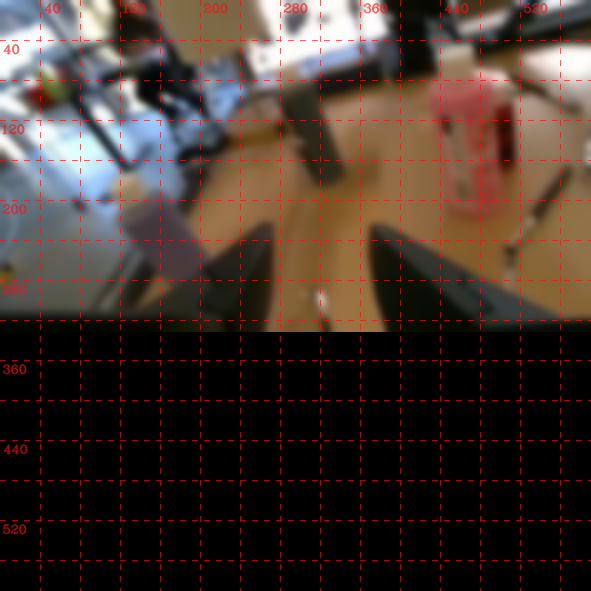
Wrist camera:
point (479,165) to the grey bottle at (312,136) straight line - 7.6 inches
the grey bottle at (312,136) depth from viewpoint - 18.0 inches
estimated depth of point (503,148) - 15.3 inches
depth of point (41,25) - 139.2 inches
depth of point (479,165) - 12.9 inches
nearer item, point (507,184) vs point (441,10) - Point (507,184)
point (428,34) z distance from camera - 26.2 inches
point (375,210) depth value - 16.7 inches
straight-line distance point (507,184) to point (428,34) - 14.9 inches
